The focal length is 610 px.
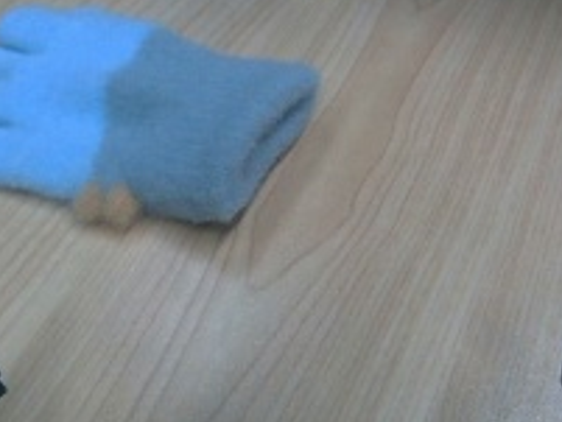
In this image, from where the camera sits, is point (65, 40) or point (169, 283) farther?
point (65, 40)

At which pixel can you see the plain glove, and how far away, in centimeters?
[135,124], 16.8 centimeters

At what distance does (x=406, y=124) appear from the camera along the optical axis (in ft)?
0.592

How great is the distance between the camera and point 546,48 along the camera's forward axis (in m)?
0.201

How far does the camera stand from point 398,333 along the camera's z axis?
0.135m

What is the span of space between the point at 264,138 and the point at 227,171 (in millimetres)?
18

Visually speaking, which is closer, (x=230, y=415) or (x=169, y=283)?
(x=230, y=415)

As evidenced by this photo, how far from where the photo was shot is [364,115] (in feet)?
0.604

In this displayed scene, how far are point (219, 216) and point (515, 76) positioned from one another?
104 mm

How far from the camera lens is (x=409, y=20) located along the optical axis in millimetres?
216

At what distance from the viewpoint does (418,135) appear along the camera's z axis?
0.581 ft

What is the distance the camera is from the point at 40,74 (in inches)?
7.52

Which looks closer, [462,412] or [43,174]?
[462,412]

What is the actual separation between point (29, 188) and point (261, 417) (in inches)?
3.78

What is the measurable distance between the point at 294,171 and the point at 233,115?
0.024 meters

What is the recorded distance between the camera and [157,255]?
0.502 feet

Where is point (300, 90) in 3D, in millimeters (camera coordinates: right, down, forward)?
(5, -32, 169)

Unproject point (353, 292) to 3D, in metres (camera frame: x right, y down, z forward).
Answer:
(0.017, 0.019, 0.143)
